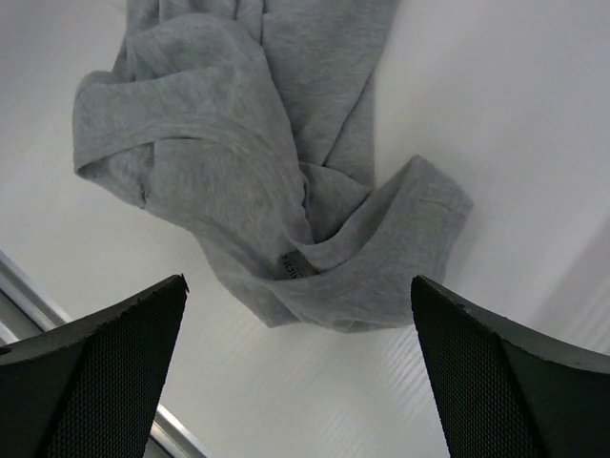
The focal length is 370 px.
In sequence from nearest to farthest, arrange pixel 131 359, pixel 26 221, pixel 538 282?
pixel 131 359, pixel 538 282, pixel 26 221

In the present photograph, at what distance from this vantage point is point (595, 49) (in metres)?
0.234

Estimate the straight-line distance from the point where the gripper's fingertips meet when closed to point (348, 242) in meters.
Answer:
0.079

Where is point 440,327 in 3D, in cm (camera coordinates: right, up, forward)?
(4.4, -3.1, 12.1)

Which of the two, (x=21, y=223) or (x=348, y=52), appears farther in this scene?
(x=21, y=223)

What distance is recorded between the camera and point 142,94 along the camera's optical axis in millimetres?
223

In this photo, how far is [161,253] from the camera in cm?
27.2

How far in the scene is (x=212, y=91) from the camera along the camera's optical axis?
21.8 centimetres

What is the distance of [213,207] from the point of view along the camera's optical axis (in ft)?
0.747

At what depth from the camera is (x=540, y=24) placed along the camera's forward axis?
0.784ft

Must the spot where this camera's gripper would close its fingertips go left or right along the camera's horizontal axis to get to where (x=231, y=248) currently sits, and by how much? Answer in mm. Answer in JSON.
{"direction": "left", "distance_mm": 40}

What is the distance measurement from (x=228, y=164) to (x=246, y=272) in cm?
6.5

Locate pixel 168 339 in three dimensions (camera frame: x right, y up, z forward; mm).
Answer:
(-49, -38, 132)

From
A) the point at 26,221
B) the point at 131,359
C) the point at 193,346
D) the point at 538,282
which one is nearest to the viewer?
the point at 131,359

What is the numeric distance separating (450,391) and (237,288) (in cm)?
16.8

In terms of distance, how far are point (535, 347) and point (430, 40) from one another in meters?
0.230

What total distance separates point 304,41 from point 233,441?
0.902 feet

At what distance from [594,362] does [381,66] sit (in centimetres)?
22.8

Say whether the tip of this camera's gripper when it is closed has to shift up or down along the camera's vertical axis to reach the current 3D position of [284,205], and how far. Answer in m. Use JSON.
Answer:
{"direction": "up", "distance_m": 0.035}

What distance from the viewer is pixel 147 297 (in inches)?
4.66

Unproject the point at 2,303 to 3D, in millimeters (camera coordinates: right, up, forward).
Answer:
(-236, -56, 288)

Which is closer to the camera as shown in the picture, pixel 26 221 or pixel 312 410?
pixel 312 410

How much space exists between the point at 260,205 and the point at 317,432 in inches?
6.32

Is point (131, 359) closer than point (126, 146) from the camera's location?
Yes

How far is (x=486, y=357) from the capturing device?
0.296 ft

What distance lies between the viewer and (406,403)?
0.246 m

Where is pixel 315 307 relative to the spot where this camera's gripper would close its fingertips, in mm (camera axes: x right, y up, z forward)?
(10, -23, 64)
